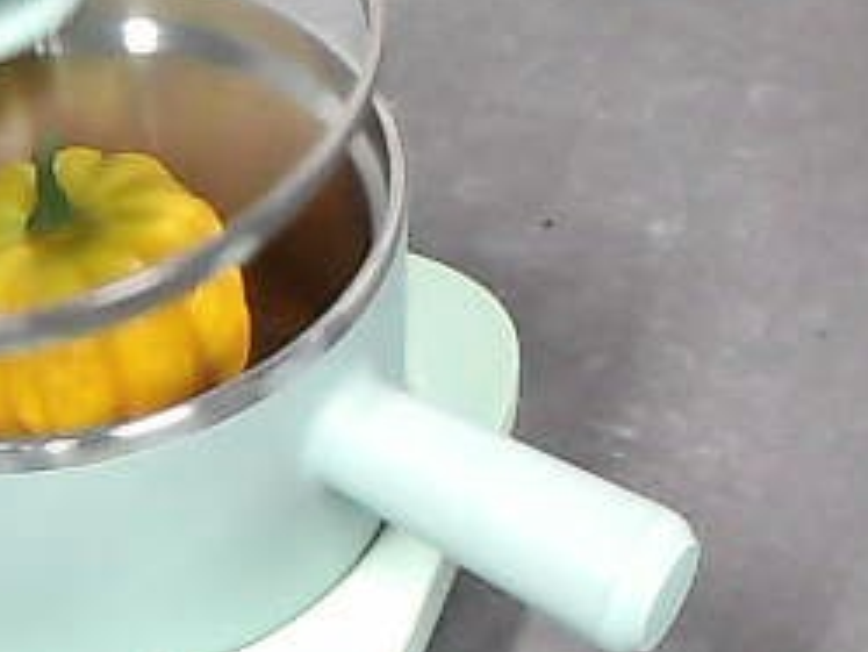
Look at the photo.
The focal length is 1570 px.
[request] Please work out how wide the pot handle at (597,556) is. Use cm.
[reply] My estimate is 2.8 cm.
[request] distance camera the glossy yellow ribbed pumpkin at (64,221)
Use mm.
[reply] Close to 383 mm.
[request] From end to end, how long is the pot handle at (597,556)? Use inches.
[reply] close to 3.4 in
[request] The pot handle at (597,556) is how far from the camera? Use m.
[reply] About 0.308 m.
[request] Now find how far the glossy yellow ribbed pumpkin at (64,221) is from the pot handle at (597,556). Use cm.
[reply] Best guess: 16.7 cm.
